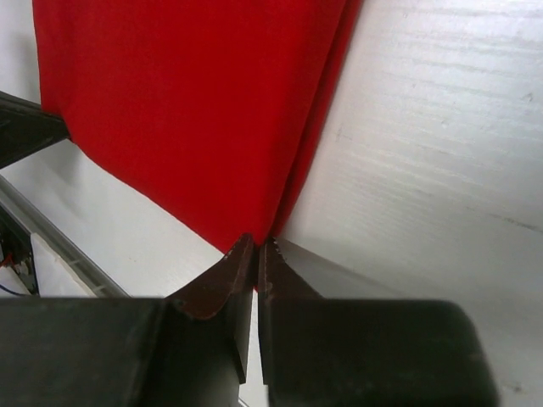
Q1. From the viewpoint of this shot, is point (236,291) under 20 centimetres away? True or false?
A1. true

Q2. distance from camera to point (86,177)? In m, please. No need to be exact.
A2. about 0.26 metres

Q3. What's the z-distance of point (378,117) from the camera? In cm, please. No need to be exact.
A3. about 11 centimetres

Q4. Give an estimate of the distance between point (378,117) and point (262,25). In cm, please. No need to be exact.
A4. about 5 centimetres

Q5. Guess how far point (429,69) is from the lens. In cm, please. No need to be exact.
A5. about 10 centimetres

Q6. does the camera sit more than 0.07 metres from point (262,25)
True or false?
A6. true

